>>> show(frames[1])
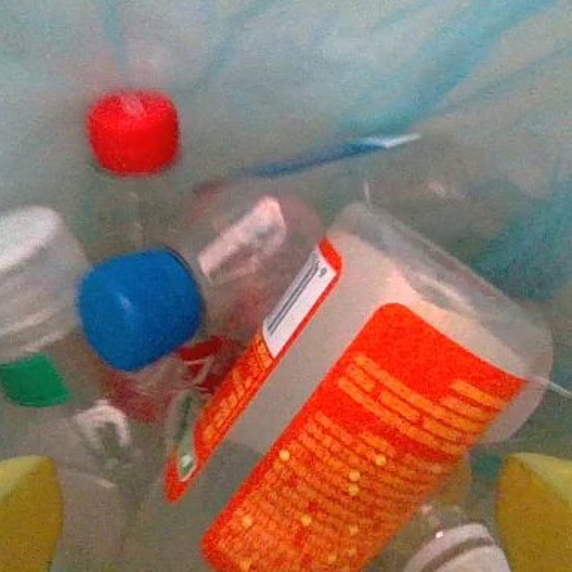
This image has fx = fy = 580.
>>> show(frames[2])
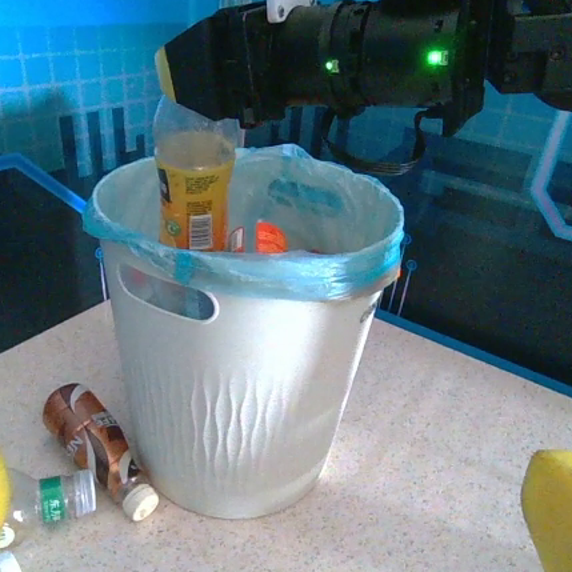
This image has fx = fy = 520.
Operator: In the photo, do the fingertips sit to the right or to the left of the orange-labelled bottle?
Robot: right
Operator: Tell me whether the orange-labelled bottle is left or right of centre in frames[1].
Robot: right
